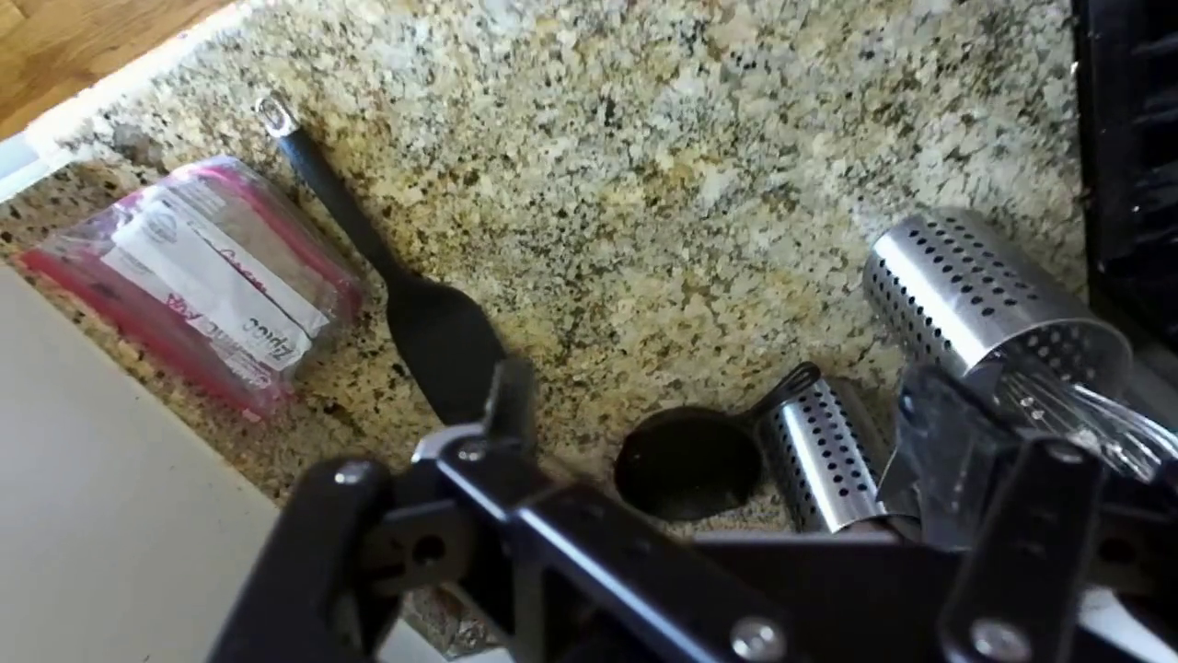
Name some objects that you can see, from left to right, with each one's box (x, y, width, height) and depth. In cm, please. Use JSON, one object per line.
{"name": "clear ziploc bag", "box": [21, 157, 341, 263], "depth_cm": 52.1}
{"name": "black spatula", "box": [255, 95, 250, 330], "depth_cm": 64.9}
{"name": "black measuring cup", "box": [613, 362, 208, 159], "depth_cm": 73.0}
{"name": "perforated metal utensil holder", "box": [756, 378, 162, 155], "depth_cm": 61.5}
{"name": "perforated metal utensil holder", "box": [863, 210, 268, 187], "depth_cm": 50.0}
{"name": "metal whisk", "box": [996, 360, 182, 123], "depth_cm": 44.5}
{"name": "black dish rack", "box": [1073, 0, 105, 385], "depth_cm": 51.2}

